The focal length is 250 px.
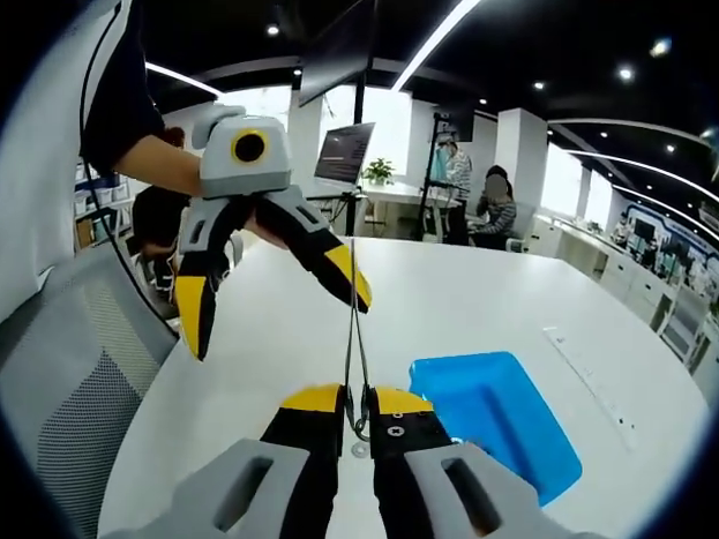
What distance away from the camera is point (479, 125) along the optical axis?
3.525 metres

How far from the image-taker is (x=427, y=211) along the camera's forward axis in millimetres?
2191

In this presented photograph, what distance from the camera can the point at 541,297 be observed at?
0.456m

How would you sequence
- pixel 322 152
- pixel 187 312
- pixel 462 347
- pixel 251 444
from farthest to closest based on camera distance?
1. pixel 322 152
2. pixel 462 347
3. pixel 187 312
4. pixel 251 444

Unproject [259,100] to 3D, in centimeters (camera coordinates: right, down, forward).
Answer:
(-185.5, -314.7, 345.1)

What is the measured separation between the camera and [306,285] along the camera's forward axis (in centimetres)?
42.0

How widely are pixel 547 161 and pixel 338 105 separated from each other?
409.0 cm

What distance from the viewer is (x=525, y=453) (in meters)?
0.138

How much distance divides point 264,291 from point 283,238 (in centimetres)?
22.7

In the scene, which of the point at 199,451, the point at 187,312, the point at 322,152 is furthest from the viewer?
the point at 322,152

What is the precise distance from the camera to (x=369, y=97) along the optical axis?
346.9 cm

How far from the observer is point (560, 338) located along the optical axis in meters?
0.310

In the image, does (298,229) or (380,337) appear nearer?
(298,229)

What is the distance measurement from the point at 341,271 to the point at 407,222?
263.8cm

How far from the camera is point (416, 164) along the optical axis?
396.3 cm

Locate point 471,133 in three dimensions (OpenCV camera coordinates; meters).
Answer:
(0.781, -0.959, 1.384)

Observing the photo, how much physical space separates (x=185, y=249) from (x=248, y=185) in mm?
73

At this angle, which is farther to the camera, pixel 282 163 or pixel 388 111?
pixel 388 111

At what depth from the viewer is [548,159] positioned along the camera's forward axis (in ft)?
10.977

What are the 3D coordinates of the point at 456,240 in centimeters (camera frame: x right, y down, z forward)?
(89.3, -27.0, 211.5)

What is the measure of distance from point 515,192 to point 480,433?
13.444 ft

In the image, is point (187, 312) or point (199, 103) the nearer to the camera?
point (187, 312)

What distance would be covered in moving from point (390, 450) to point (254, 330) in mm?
280
